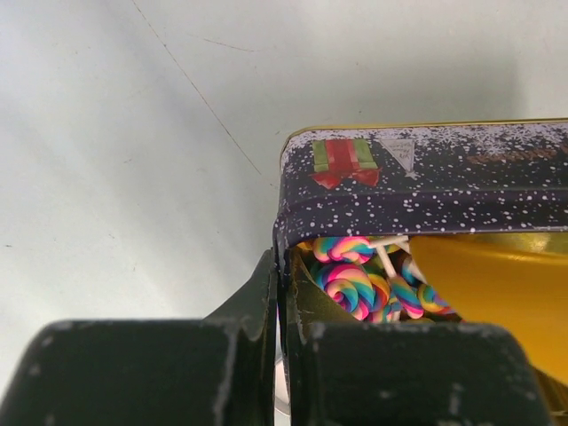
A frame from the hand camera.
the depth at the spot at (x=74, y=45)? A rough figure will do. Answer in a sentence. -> The spot at (x=74, y=45) sits 18 cm from the camera.
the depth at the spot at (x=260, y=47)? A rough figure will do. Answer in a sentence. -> The spot at (x=260, y=47) sits 18 cm from the camera.
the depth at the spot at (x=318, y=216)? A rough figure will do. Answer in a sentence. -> The spot at (x=318, y=216) sits 11 cm from the camera.
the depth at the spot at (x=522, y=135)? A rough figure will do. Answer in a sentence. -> The spot at (x=522, y=135) sits 13 cm from the camera.
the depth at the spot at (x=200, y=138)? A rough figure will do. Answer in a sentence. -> The spot at (x=200, y=138) sits 21 cm from the camera.
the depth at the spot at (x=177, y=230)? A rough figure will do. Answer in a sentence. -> The spot at (x=177, y=230) sits 24 cm from the camera.
